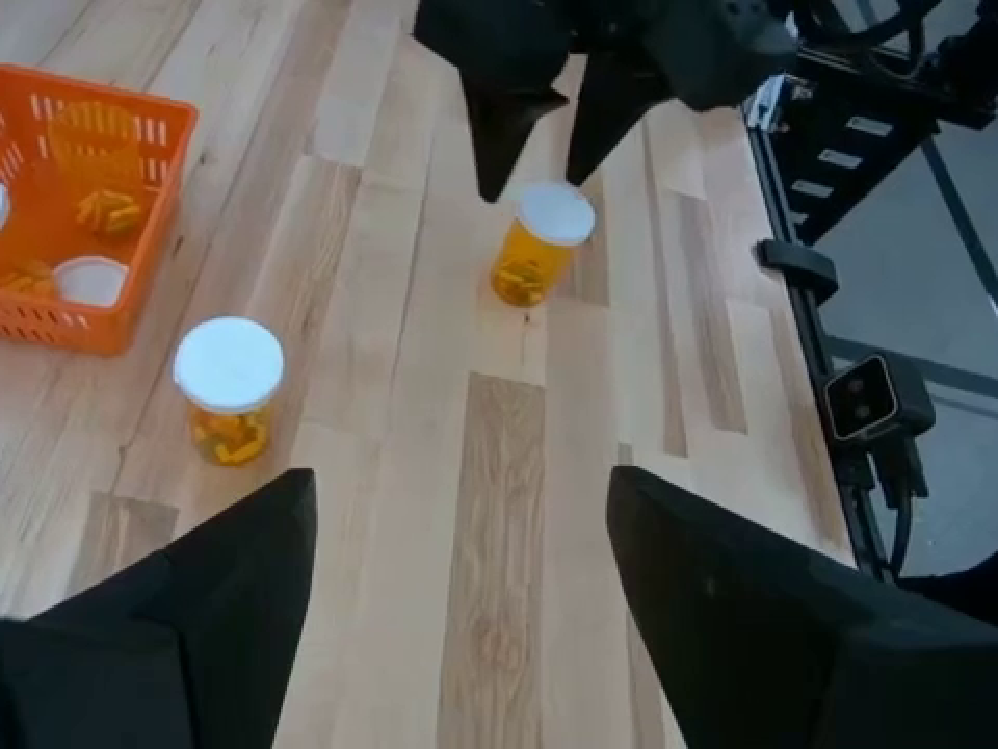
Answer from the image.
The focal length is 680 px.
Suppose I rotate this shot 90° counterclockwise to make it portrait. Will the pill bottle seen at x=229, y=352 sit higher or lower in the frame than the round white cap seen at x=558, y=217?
Lower.

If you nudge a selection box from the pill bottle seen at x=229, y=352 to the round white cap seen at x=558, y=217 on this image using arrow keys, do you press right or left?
Right.

